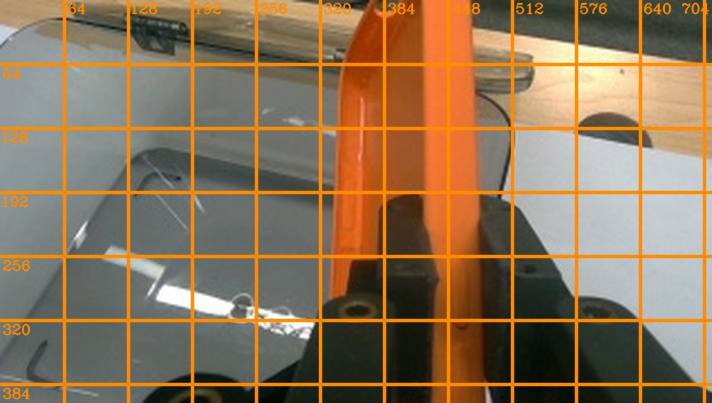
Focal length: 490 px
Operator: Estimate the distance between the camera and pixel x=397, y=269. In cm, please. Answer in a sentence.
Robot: Seen from the camera, pixel x=397, y=269 lies at a depth of 7.6 cm.
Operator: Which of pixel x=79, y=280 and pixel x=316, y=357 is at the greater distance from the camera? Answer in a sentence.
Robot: Between pixel x=79, y=280 and pixel x=316, y=357, the object deeper in the scene is pixel x=79, y=280.
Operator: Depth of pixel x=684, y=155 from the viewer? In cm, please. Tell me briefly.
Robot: Pixel x=684, y=155 sits 27.0 cm from the camera.
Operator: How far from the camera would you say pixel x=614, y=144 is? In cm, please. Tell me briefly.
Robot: The camera's distance to pixel x=614, y=144 comes out to 28.0 cm.
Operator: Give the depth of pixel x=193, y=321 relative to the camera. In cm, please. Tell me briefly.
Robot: The depth of pixel x=193, y=321 is 26.0 cm.
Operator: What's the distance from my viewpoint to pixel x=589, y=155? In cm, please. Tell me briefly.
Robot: The photo places pixel x=589, y=155 at a depth of 27.8 cm.
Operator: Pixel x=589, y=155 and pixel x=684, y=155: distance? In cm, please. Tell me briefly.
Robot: Straight-line distance, pixel x=589, y=155 to pixel x=684, y=155: 5.5 cm.
